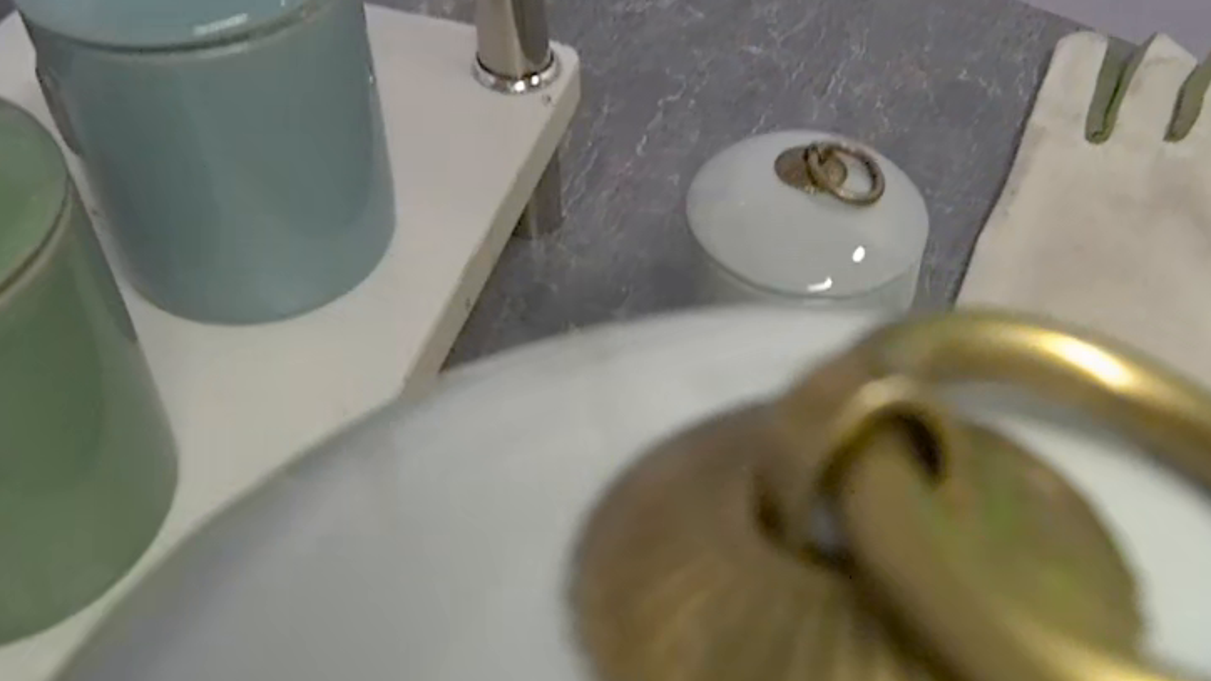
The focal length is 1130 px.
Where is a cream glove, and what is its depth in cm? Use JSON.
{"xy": [1158, 236], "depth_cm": 46.3}
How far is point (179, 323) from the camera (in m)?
0.312
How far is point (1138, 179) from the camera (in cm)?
49.0
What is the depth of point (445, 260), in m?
0.340
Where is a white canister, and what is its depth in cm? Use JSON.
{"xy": [800, 209], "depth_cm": 33.4}
